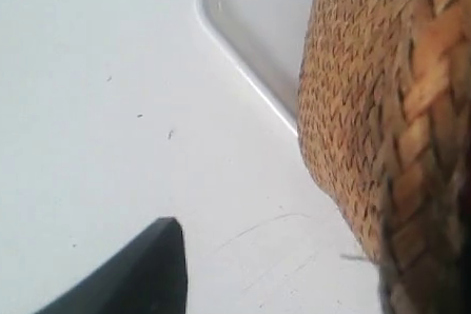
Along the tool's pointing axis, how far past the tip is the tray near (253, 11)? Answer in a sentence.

Measured along the approach axis, the fingertips are short of the tray near (253, 11) by 269 millimetres.

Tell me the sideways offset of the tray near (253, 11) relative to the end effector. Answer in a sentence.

Laterally, the tray near (253, 11) lies away from the gripper tips by 37 millimetres to the left.

